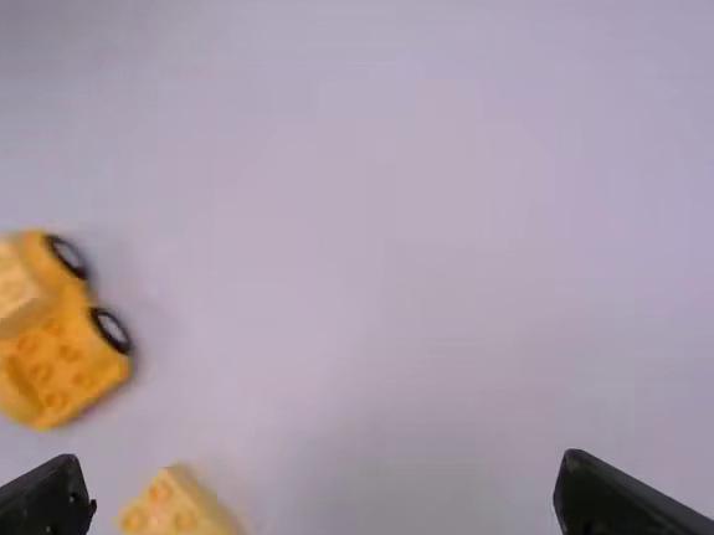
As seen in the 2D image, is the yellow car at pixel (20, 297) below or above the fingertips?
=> above
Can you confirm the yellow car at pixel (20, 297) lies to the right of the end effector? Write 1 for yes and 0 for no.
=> 0
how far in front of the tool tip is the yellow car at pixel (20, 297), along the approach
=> 0.125 metres
